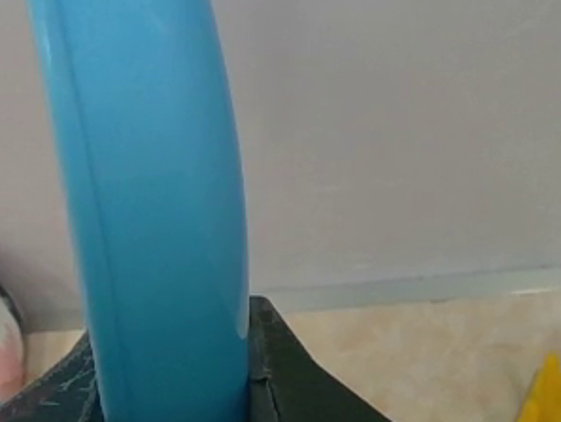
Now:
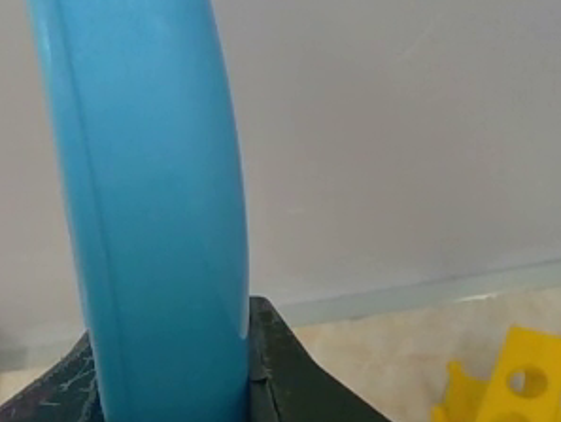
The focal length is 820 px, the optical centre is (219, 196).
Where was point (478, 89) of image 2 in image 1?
out of view
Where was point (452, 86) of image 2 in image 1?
out of view
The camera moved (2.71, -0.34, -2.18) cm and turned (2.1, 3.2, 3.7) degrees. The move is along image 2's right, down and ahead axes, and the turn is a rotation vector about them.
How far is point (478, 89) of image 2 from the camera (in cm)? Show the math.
Same point in image 1: out of view, so can't triangulate
Estimated depth ≈ 52.0 cm
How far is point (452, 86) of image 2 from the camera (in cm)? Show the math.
Same point in image 1: out of view, so can't triangulate
Estimated depth ≈ 51.6 cm
